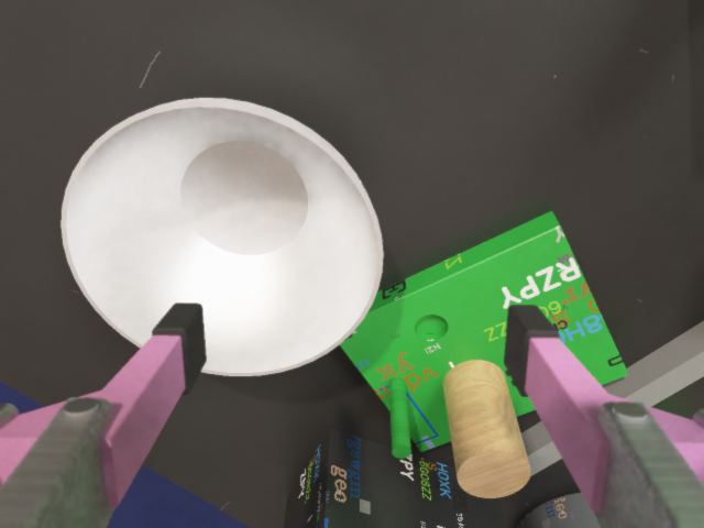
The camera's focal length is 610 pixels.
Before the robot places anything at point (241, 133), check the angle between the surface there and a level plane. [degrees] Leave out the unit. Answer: 45
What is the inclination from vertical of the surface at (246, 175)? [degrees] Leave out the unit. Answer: 90
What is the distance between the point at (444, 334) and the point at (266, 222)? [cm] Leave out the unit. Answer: 8.8
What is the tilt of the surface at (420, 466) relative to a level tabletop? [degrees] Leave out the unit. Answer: 90
